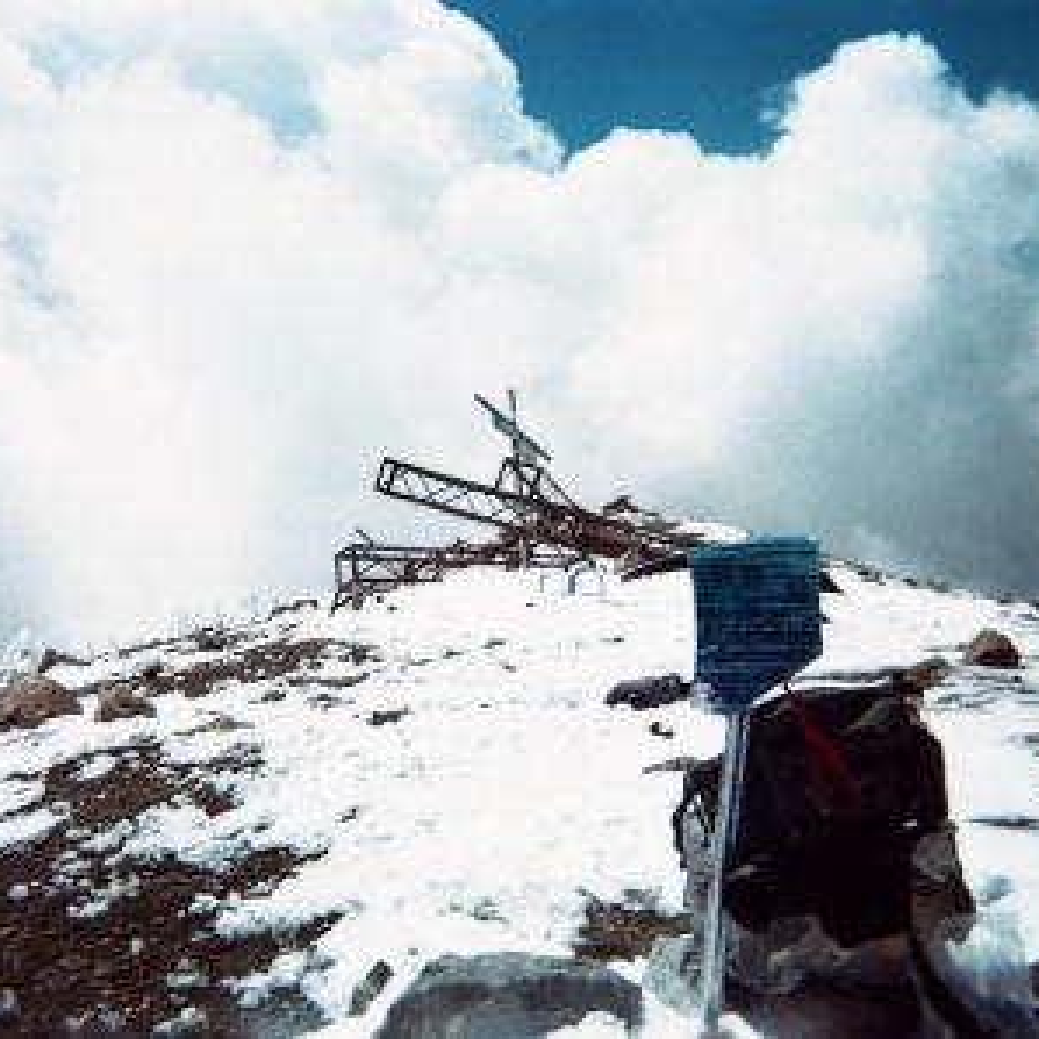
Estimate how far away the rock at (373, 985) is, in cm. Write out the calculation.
Edges: (388, 963), (347, 1015)
Actual size ≈ 37.3 cm
Size in the image = √((388 - 347)² + (1015 - 963)²) = 66 px
Focal length ≈ 780 px
Depth = focal length × actual size / size in the image = 780 × 37.3 / 66 = 440.8 cm
